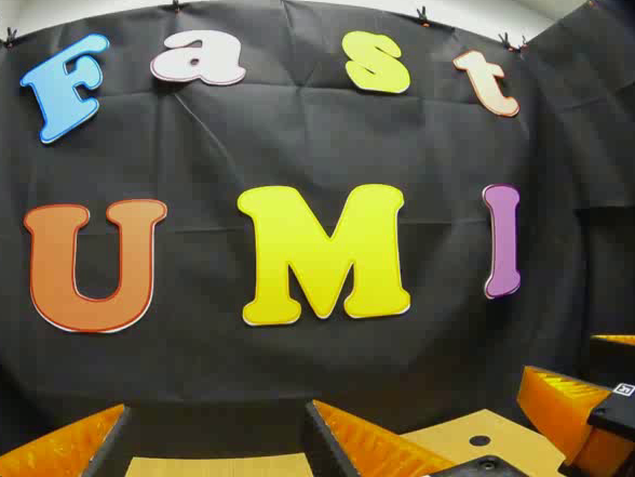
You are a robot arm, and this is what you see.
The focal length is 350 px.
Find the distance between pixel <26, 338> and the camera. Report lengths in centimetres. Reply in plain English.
Seen from the camera, pixel <26, 338> lies at a depth of 52.1cm.
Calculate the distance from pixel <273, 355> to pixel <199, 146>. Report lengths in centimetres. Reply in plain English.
The distance of pixel <273, 355> from pixel <199, 146> is about 52.3cm.
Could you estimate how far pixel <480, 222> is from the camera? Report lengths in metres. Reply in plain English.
The z-distance from the camera to pixel <480, 222> is 0.773m.
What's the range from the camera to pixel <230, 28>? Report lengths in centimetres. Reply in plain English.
The estimated depth of pixel <230, 28> from the camera is 76.3cm.
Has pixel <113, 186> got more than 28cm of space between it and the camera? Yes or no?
Yes
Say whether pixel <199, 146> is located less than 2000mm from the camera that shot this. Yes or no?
Yes
